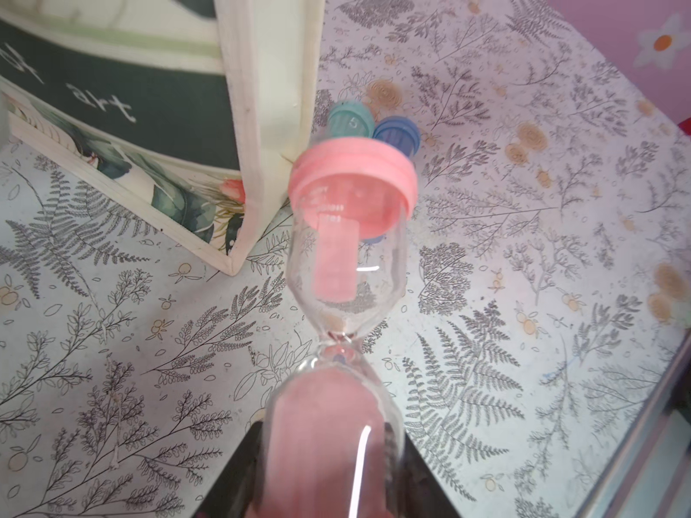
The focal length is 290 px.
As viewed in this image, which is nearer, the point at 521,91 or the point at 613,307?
the point at 613,307

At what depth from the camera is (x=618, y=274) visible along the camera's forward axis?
30.0 centimetres

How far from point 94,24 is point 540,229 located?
344mm

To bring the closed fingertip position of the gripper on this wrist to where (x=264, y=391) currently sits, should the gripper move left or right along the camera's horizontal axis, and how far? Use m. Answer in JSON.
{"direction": "left", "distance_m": 0.049}

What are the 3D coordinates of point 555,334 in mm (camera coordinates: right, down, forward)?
(180, 61, 258)

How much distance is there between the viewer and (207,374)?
0.186m

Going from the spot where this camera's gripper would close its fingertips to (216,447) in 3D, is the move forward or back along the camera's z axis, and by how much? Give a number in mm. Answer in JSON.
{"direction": "forward", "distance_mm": 80}

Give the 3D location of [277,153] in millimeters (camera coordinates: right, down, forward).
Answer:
(-38, -53, 156)

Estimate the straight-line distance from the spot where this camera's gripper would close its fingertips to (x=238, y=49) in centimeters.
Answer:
12.1

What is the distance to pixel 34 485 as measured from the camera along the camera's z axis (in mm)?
148

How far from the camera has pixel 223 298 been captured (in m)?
0.206

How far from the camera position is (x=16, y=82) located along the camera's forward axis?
13.1 centimetres

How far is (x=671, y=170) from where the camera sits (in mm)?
379

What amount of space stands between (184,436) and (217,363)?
0.043 metres

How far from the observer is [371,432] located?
71mm

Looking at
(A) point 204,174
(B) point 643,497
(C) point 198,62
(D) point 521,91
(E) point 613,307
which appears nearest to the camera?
(C) point 198,62

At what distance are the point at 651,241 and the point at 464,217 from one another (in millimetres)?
219

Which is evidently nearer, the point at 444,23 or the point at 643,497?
the point at 643,497

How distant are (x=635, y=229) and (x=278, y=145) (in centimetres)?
38.7

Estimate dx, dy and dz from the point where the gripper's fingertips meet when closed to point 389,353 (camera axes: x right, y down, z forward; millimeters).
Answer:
(38, 14, 125)

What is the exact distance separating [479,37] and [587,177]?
0.689 ft

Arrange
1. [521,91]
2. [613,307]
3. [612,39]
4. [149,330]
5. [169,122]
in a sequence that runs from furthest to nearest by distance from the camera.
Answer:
[612,39]
[521,91]
[613,307]
[149,330]
[169,122]

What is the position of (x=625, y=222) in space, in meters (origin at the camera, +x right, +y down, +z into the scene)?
(0.298, -0.036, 0.328)

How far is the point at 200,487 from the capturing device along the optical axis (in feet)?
0.541

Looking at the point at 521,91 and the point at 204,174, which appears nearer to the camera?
the point at 204,174

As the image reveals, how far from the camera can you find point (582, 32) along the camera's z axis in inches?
17.75

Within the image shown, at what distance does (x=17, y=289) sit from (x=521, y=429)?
0.365 meters
